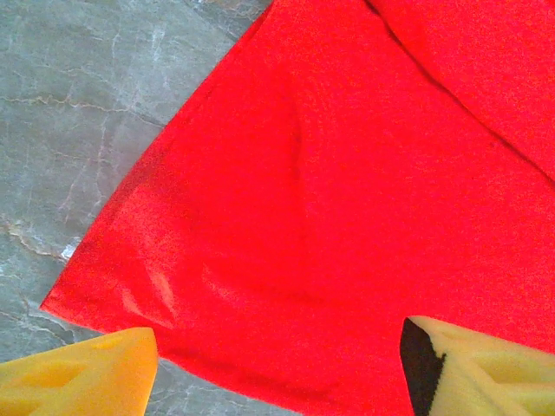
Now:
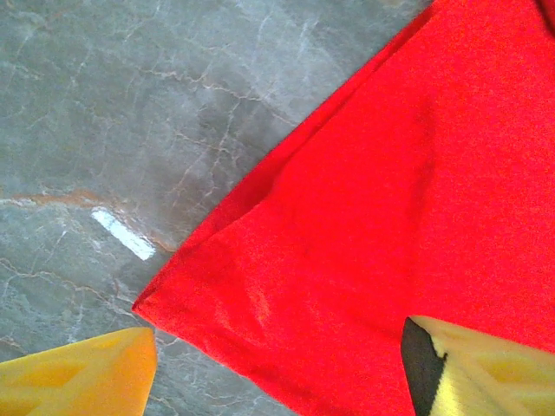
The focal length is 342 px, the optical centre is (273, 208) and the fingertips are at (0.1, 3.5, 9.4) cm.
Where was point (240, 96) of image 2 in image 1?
[108, 109]
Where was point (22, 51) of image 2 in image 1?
out of view
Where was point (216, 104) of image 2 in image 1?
[86, 120]
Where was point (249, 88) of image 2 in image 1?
[114, 101]
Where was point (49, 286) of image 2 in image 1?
out of view
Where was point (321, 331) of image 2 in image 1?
[225, 303]
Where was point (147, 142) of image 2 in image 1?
[28, 165]
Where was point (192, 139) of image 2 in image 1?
[70, 155]
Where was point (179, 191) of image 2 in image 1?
[68, 205]
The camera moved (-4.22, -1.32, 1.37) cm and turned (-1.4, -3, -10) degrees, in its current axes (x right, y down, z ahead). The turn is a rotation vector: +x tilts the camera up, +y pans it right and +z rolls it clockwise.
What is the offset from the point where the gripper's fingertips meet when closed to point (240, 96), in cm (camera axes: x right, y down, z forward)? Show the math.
Match in image 1: (108, 109)
Lens distortion: small
Without the rotation = (108, 109) rotated by (1.4, 3, 10) degrees = (148, 77)
Shift in x = 148 - 240 = -92 px
Pixels from centre = 148 - 273 = -125 px
Depth = (focal length * move right - pixels from centre * move ahead) / shift = (342 * (-4.22) - (-125) * 1.37) / (-92) = (-1443.24 - (-171.25)) / (-92) = -1271.99 / (-92) = 13.8 cm
Right of the camera = (x - centre x) * depth / focal length = (240 - 273) * 13.8 / 342 = -1.3 cm
Down from the camera = (y - centre y) * depth / focal length = (96 - 208) * 13.8 / 342 = -4.5 cm
From the fingertips = (right, down, depth) - fingertips = (-1.3, -4.5, 13.8) - (0.1, 3.5, 9.4) = (-1.4, -8.0, 4.4) cm
Between the fingers? no
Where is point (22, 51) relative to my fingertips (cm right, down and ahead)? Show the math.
Match in image 1: out of view, so can't triangulate
Estimated depth: about 12.4 cm
Right of the camera = (x - centre x) * depth / focal length = (22 - 273) * 12.4 / 342 = -9.1 cm
Down from the camera = (y - centre y) * depth / focal length = (51 - 208) * 12.4 / 342 = -5.7 cm
From the fingertips = (right, down, depth) - fingertips = (-9.1, -5.7, 12.4) - (0.1, 3.5, 9.4) = (-9.2, -9.2, 3.0) cm
Between the fingers? no
